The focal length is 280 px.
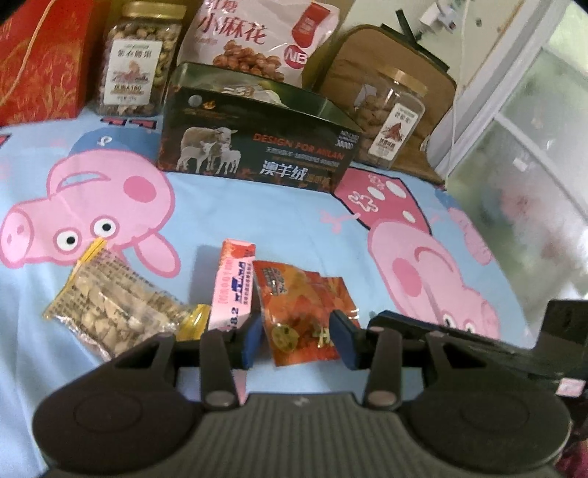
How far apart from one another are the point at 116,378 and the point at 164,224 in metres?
0.151

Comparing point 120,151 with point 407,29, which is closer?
point 120,151

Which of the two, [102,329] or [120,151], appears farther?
[120,151]

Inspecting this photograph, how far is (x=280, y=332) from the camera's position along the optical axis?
0.477ft

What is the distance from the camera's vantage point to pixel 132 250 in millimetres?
162

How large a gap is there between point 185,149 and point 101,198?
0.085 metres

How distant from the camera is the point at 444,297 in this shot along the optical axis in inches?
11.18

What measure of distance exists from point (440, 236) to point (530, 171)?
360mm

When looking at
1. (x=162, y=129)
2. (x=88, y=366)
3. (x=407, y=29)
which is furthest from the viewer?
(x=407, y=29)

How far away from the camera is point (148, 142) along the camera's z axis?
242 mm

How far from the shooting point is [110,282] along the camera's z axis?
124 millimetres

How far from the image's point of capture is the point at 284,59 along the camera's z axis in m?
0.319

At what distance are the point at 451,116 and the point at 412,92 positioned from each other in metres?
0.352

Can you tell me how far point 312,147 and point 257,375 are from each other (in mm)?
209

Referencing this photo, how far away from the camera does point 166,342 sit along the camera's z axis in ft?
0.273

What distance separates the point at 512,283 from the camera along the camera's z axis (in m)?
0.507

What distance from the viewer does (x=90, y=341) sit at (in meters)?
0.104

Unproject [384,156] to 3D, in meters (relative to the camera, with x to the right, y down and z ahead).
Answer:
(0.139, -0.162, 0.423)

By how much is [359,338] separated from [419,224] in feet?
1.016

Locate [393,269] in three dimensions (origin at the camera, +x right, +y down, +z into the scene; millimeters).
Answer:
(95, 16, 271)

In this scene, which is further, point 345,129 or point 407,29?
point 407,29

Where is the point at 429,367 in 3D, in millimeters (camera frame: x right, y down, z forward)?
(40, 35, 73)

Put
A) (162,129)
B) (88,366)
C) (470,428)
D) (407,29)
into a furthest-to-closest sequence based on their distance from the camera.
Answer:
(407,29) → (162,129) → (88,366) → (470,428)
